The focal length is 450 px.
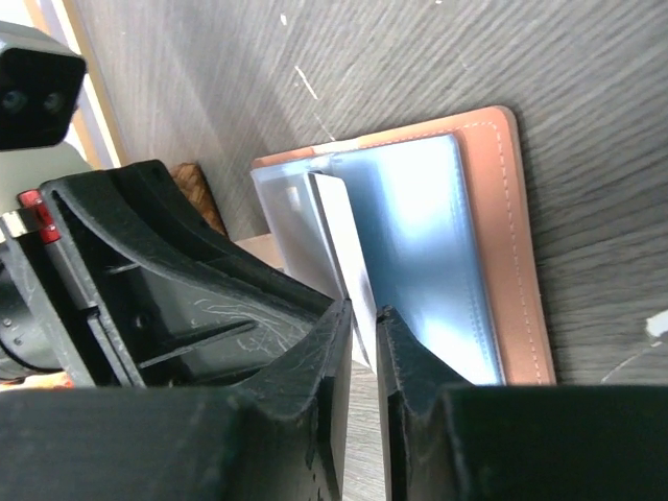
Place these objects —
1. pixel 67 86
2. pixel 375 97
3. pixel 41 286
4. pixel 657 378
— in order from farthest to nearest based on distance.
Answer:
pixel 67 86 → pixel 41 286 → pixel 375 97 → pixel 657 378

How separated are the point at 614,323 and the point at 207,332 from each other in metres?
0.143

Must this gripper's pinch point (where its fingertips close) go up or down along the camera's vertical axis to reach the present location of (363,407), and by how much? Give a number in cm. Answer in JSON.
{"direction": "down", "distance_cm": 6.9}

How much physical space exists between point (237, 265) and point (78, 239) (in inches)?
2.30

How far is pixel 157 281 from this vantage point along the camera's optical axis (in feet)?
0.597

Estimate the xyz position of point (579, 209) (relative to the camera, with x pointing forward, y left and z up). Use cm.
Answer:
(10.2, -5.8, 1.0)

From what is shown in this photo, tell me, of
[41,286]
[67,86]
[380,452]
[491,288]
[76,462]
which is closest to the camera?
[76,462]

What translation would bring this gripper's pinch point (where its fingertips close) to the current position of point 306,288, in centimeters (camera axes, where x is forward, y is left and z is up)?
(4.4, 2.1, 0.4)

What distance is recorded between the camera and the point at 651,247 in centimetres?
9.1

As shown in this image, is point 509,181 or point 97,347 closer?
point 509,181

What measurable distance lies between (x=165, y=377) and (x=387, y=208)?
0.382 feet

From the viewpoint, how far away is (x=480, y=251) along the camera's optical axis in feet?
0.404

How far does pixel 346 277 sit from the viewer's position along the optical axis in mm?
185

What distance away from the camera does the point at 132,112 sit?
1.441ft

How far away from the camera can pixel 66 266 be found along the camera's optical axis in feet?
0.583

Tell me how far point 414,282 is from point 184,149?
258 mm

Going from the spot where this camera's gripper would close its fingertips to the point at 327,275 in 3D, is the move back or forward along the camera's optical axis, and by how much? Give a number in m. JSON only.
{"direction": "forward", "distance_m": 0.050}

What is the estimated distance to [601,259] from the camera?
10.1 centimetres

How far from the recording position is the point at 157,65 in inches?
12.70

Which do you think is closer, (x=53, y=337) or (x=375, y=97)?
(x=375, y=97)

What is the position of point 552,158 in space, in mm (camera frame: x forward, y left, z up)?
(103, -52, 22)

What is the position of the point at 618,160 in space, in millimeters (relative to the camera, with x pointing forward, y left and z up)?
(90, -60, 19)

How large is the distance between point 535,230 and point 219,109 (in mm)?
202

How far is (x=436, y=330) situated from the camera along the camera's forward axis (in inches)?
5.73

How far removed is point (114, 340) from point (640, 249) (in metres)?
0.175

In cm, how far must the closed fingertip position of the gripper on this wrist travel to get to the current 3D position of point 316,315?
3.5
